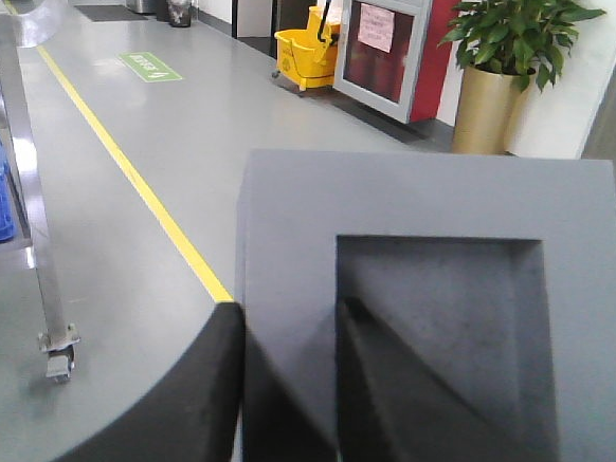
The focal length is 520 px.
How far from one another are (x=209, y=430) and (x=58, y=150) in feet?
8.804

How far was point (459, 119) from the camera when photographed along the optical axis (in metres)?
2.516

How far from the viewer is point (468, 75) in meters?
2.397

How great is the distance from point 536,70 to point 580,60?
173mm

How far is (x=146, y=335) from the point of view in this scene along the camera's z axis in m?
1.489

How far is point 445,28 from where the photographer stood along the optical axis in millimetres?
2712

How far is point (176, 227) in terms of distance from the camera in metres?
1.973

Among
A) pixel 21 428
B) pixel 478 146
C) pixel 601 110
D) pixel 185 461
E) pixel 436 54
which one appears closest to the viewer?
pixel 185 461

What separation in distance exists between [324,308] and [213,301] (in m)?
1.570

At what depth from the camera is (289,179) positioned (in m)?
0.119

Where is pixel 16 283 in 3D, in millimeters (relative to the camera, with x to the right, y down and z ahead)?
(-910, 165, 1620)

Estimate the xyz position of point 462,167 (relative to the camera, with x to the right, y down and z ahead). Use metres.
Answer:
(0.037, -0.015, 0.126)

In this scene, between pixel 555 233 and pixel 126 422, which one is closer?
pixel 126 422

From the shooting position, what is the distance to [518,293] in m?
0.134

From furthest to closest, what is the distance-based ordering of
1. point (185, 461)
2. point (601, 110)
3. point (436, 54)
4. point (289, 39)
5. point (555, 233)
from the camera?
point (289, 39), point (436, 54), point (601, 110), point (555, 233), point (185, 461)

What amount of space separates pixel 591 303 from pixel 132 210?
2.069 meters

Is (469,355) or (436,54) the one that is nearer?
(469,355)

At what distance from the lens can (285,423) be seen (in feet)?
0.369

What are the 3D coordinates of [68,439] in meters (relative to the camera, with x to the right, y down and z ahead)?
(-0.541, 0.470, 1.194)

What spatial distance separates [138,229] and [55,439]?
0.890m

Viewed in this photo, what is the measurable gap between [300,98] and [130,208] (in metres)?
1.736

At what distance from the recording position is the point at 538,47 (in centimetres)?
214.9

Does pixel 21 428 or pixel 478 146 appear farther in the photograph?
pixel 478 146
